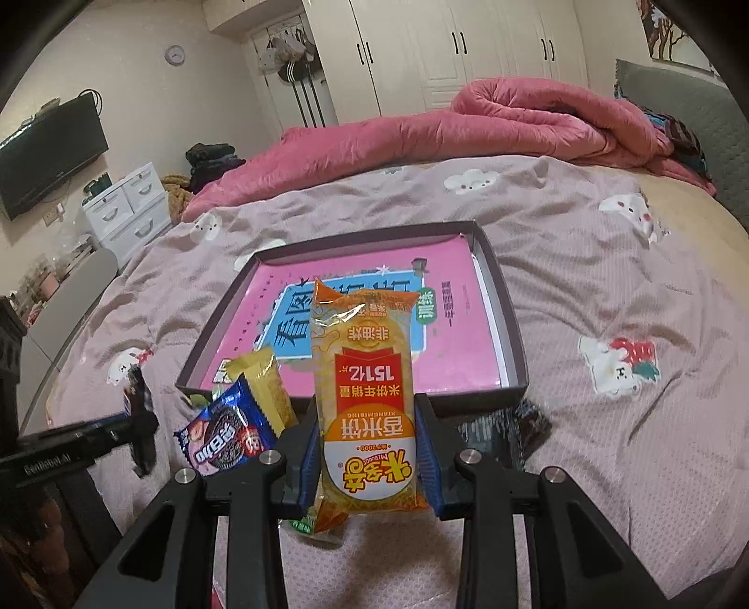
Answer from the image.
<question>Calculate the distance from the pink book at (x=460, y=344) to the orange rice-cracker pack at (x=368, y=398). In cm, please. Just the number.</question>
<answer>15.1</answer>
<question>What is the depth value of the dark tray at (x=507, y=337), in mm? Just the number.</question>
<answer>212</answer>
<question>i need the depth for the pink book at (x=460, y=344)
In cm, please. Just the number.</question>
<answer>23.1</answer>
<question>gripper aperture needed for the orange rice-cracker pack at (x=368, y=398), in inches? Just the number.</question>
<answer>1.4</answer>
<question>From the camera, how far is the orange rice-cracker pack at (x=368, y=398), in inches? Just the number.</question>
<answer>3.9</answer>
